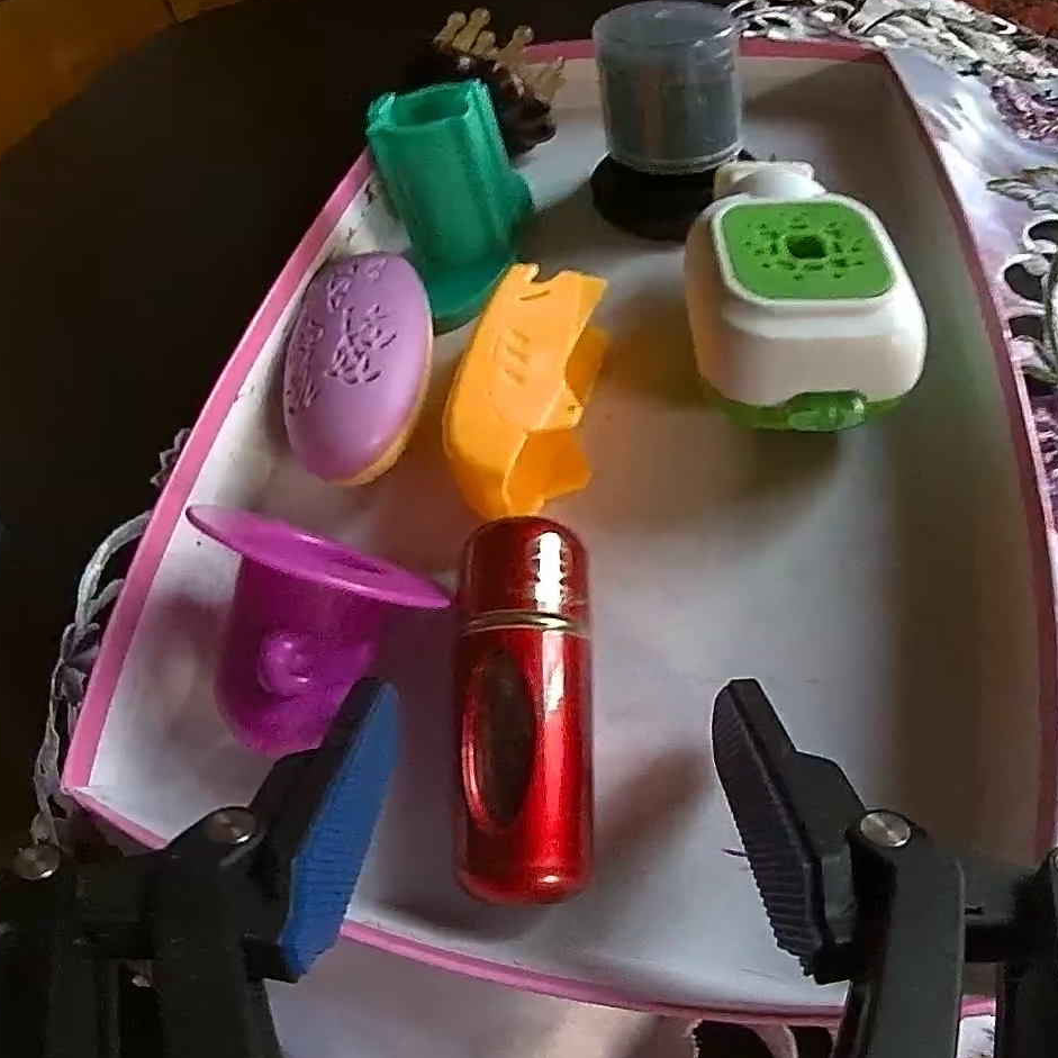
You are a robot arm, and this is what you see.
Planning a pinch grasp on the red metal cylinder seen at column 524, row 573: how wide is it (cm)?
2.3 centimeters
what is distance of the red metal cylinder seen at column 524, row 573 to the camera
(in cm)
Approximately 12.2 centimeters.
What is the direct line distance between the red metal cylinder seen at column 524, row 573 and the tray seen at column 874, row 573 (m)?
Approximately 0.075 meters.
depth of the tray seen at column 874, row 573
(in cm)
It's 13.7 centimeters away.
